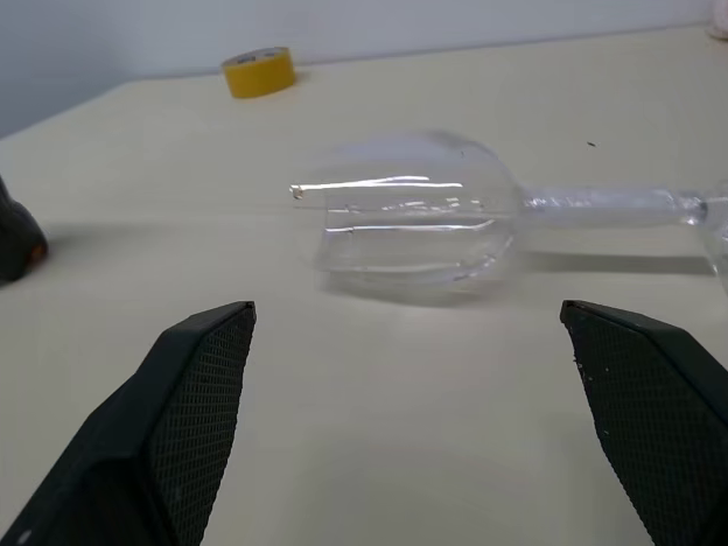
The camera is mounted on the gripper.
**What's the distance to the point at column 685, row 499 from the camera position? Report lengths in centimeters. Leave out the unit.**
6.5

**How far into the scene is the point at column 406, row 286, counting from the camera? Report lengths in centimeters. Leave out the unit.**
22.2

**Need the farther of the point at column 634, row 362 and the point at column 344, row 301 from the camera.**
point at column 344, row 301

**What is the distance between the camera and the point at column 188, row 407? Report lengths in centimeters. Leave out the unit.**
6.7

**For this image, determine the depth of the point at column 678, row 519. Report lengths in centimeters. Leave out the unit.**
6.6

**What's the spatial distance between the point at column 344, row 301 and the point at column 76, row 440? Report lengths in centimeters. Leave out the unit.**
16.7

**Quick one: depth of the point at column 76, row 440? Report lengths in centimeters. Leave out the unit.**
5.8

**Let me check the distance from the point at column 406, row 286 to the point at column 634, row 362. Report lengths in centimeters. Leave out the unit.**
14.8

